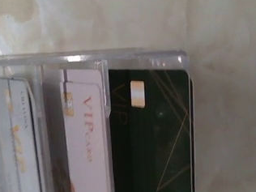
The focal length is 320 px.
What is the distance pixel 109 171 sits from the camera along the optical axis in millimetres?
142

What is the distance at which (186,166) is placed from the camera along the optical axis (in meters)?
0.13

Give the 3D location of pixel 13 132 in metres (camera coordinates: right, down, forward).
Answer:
(-0.061, 0.020, 0.173)

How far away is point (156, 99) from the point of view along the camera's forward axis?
13.4 centimetres

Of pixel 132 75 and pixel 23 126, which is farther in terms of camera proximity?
pixel 23 126

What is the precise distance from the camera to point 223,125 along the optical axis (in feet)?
0.62

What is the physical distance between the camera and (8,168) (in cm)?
19.3

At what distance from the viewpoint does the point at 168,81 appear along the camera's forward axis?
0.13 m

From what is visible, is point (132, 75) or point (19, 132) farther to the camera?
point (19, 132)

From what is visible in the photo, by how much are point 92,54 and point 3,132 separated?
7.0cm

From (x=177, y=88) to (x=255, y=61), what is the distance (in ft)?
0.26

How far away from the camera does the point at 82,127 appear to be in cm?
14.9

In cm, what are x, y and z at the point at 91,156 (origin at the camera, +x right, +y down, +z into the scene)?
(-1.7, 2.8, 14.7)

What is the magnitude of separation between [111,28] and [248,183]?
125mm

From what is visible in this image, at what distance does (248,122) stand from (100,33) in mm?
102

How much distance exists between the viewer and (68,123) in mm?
155

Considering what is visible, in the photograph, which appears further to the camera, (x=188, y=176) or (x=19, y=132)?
(x=19, y=132)
